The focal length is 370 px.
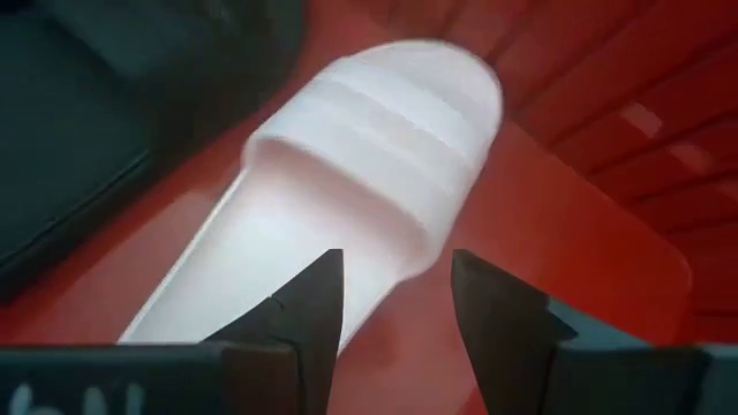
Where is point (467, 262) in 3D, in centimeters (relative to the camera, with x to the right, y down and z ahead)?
(2.5, 1.4, 9.3)

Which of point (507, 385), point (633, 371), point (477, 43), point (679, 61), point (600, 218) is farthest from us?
point (600, 218)

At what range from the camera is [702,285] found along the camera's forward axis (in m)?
0.23

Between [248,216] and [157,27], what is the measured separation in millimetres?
88

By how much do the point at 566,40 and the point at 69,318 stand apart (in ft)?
0.87

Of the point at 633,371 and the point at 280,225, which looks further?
the point at 280,225

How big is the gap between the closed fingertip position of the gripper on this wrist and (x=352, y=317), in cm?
7.1

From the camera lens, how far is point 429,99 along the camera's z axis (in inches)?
7.26

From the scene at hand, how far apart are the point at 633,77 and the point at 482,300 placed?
0.515ft

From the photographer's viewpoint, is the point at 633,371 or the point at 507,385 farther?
the point at 507,385

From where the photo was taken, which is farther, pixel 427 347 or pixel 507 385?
pixel 427 347

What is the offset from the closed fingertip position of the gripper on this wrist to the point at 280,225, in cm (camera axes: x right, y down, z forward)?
(-5.2, -1.0, 6.7)

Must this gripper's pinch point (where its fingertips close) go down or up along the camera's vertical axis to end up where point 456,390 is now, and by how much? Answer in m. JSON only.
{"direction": "down", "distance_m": 0.082}

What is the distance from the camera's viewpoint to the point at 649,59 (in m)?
0.16

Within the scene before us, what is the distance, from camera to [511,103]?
8.96 inches

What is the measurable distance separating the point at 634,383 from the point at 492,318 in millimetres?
36

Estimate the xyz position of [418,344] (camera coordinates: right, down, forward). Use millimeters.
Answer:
(27, 76, 208)

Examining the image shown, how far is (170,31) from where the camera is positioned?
0.520ft

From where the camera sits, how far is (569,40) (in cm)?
17.7

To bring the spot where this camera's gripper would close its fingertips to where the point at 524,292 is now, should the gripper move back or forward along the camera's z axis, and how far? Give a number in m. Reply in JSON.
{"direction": "back", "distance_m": 0.033}

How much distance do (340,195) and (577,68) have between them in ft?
0.44

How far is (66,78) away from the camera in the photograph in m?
0.17

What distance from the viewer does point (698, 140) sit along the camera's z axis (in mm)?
182

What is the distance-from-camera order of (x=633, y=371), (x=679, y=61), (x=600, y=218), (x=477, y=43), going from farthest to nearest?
(x=600, y=218)
(x=477, y=43)
(x=679, y=61)
(x=633, y=371)

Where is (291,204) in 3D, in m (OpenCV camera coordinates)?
(-0.037, -0.001, 0.179)

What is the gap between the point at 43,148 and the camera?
0.16 metres

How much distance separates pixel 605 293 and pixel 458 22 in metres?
0.18
